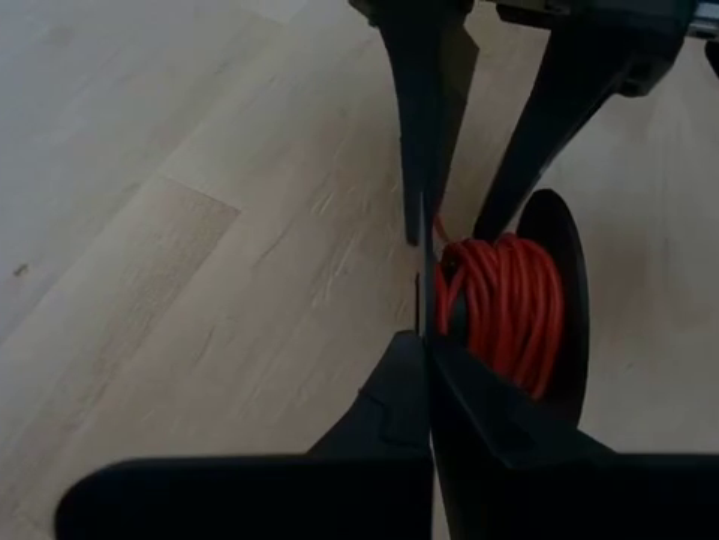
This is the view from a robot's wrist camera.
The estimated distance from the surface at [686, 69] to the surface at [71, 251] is 280 millimeters.
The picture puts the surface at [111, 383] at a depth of 166 millimeters.
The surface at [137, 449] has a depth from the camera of 155 millimeters.
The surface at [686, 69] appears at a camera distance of 219 millimeters.
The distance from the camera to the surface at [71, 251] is 191 millimeters.
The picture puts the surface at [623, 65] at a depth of 117 millimeters.
